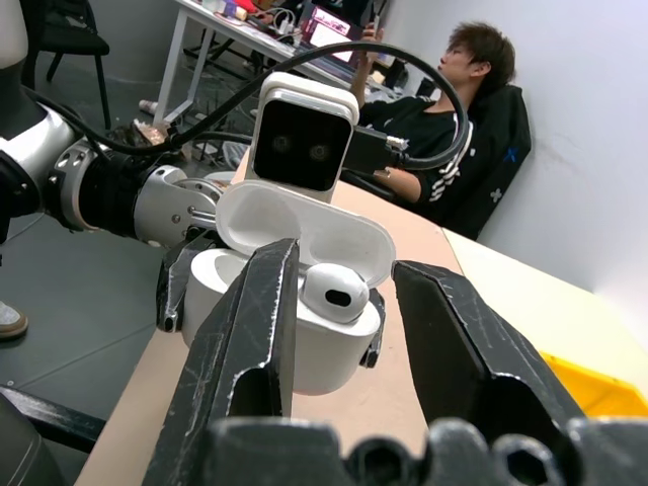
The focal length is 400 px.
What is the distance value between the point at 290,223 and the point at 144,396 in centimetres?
20.7

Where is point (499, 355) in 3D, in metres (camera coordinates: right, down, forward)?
(0.028, 0.018, 0.061)

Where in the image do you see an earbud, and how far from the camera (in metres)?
(334, 291), 0.112 metres

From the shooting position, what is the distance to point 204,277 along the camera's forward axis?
0.384 ft

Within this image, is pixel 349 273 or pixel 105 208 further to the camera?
pixel 105 208

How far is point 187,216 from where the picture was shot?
26.5cm

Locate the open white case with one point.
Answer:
(303, 310)

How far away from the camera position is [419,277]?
8.3cm

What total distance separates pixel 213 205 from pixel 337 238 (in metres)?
0.153

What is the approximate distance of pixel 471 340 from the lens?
64mm

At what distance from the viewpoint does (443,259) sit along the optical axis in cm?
68.4

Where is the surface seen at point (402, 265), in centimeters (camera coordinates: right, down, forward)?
(2.0, 0.6, 9.6)

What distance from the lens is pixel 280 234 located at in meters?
0.133

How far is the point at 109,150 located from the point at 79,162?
2.2 cm

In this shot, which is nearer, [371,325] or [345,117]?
[371,325]

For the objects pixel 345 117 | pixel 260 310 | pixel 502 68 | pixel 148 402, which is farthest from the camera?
pixel 502 68

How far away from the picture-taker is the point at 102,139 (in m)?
0.278

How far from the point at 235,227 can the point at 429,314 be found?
7.6cm

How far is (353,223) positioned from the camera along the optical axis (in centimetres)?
12.8
